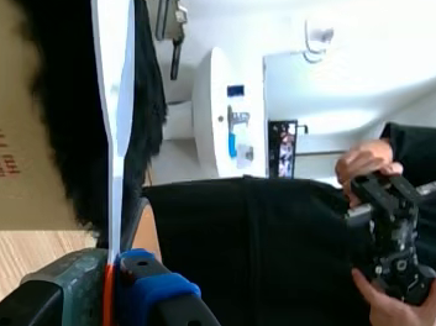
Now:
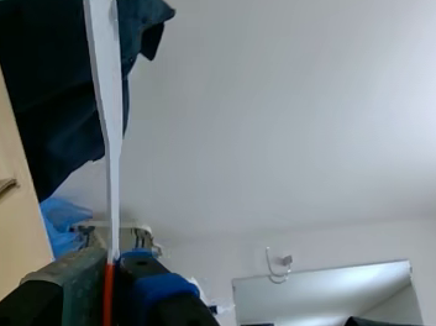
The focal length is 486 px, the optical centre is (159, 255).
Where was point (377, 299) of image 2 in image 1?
[421, 91]
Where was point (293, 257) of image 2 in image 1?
[335, 31]
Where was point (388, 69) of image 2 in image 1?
out of view
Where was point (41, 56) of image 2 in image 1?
out of view
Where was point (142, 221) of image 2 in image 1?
out of view
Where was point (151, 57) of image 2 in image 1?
out of view
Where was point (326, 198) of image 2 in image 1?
out of view
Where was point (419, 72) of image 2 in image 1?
out of view
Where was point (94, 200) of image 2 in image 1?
out of view
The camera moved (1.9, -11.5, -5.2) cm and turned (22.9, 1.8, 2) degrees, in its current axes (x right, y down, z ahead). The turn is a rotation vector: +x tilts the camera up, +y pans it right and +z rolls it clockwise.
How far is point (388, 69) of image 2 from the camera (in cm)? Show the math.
Same point in image 1: out of view, so can't triangulate
Estimated depth ≈ 132.2 cm
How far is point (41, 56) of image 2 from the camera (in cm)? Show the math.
Same point in image 1: out of view, so can't triangulate
Estimated depth ≈ 47.3 cm
